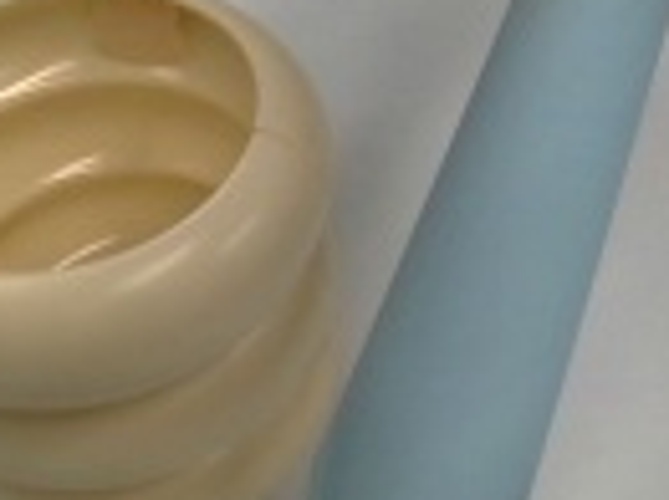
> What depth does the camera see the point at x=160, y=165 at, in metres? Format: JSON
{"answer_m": 0.27}
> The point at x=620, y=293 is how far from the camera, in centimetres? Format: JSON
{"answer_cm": 31}
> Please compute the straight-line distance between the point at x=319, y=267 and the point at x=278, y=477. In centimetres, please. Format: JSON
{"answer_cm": 6}
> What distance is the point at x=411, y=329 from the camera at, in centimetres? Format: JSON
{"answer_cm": 14}
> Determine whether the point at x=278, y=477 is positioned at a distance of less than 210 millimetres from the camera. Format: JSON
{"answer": false}
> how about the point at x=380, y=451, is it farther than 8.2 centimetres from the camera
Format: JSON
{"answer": true}
